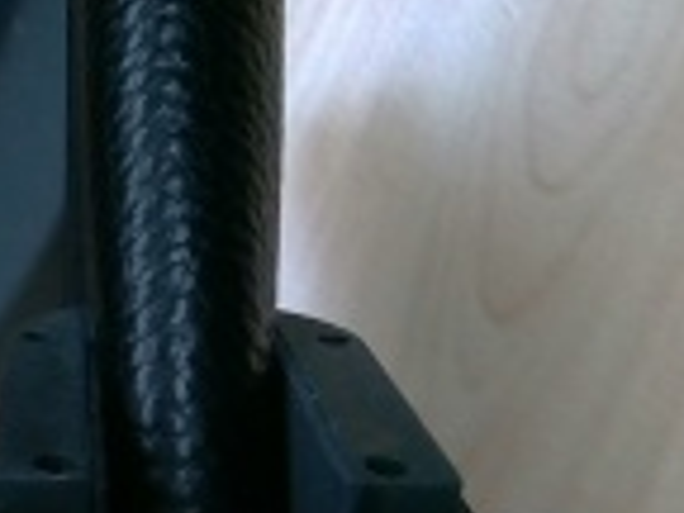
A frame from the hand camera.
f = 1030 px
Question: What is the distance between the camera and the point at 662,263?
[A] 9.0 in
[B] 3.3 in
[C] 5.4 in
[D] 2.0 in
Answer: [A] 9.0 in

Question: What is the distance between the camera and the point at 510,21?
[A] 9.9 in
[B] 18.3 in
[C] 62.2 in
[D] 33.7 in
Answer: [A] 9.9 in

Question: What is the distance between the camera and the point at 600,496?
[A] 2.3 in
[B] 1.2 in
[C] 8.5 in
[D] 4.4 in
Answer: [C] 8.5 in

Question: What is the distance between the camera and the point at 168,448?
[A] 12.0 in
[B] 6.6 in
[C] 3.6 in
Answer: [C] 3.6 in

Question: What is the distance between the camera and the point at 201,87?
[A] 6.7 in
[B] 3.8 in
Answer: [B] 3.8 in

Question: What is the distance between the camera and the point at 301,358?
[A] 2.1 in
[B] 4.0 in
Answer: [B] 4.0 in

